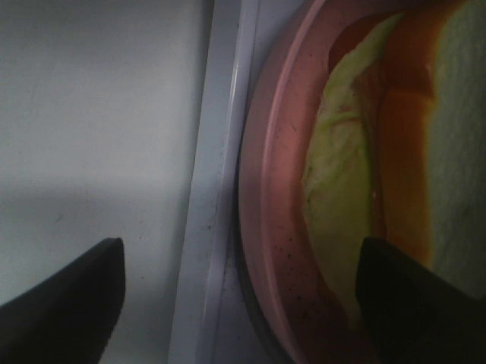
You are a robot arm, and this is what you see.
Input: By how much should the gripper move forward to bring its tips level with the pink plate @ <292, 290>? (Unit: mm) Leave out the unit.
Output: 28
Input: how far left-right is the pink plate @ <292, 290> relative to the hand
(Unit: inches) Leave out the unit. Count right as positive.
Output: 0.8
